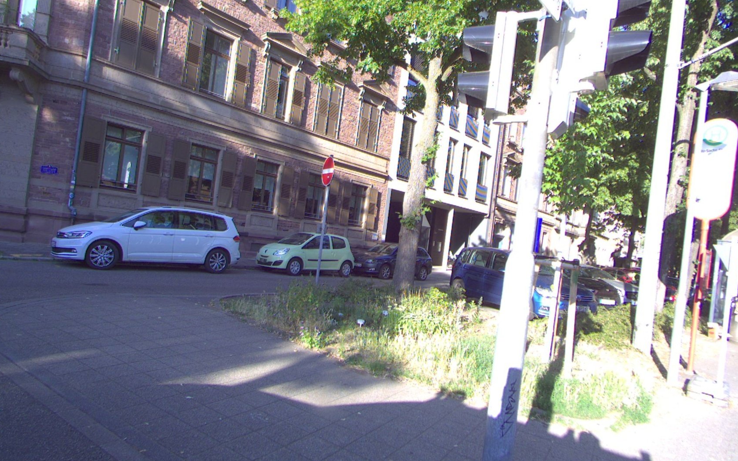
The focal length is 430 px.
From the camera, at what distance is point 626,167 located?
543 inches

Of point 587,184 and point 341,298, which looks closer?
point 587,184

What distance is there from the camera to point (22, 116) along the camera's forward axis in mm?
12045

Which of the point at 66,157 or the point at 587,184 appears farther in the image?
the point at 66,157

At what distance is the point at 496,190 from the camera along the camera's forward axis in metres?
31.0

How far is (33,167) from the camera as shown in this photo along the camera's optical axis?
12.2 metres

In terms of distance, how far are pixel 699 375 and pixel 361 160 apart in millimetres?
16290

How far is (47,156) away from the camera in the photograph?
40.3ft

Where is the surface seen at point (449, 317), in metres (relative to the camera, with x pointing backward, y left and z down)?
(-8.27, -1.55, 1.60)

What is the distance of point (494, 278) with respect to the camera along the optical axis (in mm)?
11114

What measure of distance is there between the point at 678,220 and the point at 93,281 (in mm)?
12581

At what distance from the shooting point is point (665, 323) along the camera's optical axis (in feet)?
32.3

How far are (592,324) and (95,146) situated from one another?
46.1 ft

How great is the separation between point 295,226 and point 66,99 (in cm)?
910

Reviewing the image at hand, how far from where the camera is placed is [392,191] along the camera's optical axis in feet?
77.4

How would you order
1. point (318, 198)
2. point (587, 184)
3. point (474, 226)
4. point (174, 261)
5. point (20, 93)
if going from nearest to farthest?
point (587, 184) < point (174, 261) < point (20, 93) < point (318, 198) < point (474, 226)

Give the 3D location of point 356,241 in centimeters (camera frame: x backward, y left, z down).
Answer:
(-2118, 64, 54)

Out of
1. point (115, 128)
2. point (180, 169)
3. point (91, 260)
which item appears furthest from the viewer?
point (180, 169)

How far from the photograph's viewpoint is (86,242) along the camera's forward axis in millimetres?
9535

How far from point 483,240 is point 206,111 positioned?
2131cm

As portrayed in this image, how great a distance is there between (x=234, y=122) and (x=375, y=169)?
313 inches

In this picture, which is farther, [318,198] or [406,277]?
[318,198]

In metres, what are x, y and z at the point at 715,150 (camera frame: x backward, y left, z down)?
(-7.00, -5.54, -1.23)
